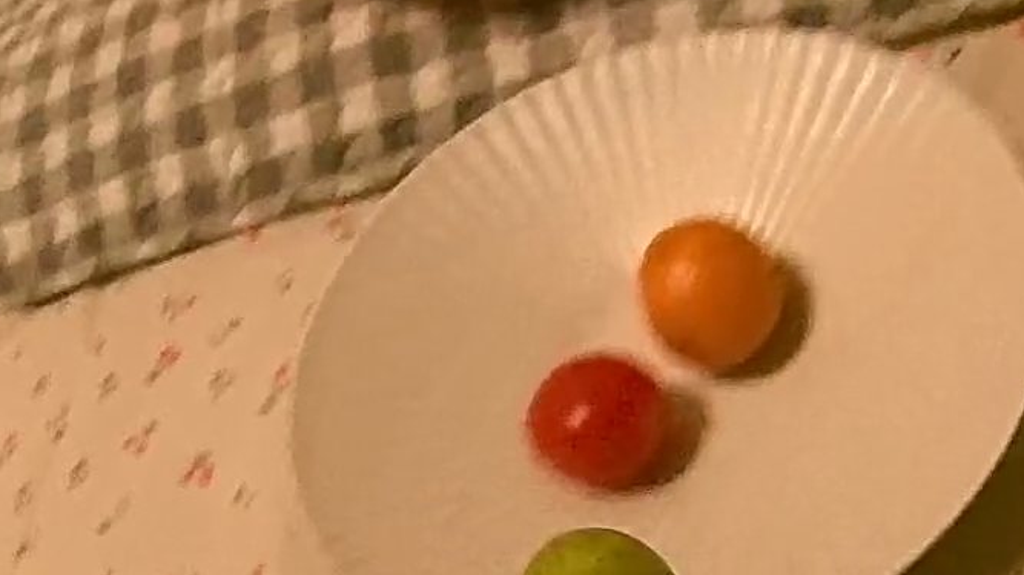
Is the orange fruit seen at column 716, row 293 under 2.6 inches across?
Yes.

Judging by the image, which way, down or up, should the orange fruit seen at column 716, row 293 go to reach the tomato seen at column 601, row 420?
Down.

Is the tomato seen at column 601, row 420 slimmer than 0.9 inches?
No.

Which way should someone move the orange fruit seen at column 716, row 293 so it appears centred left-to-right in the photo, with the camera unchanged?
Left.

